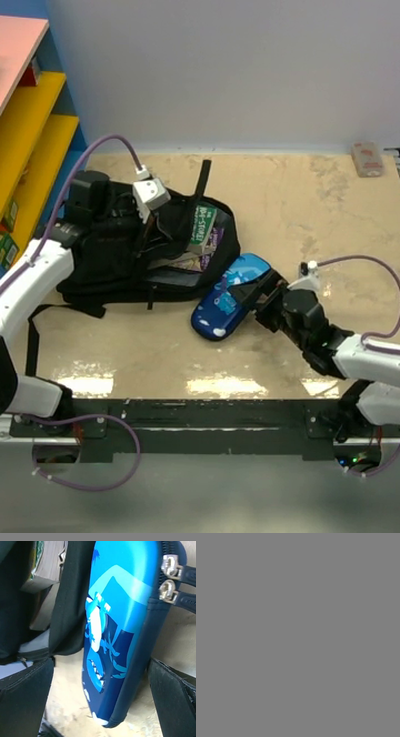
| the blue dinosaur pencil case @ column 122, row 622 camera range | 5 inches |
| point column 135, row 586 camera depth | 4 inches |
| point column 194, row 728 depth estimate | 3 inches |
| depth of point column 95, row 711 | 7 inches |
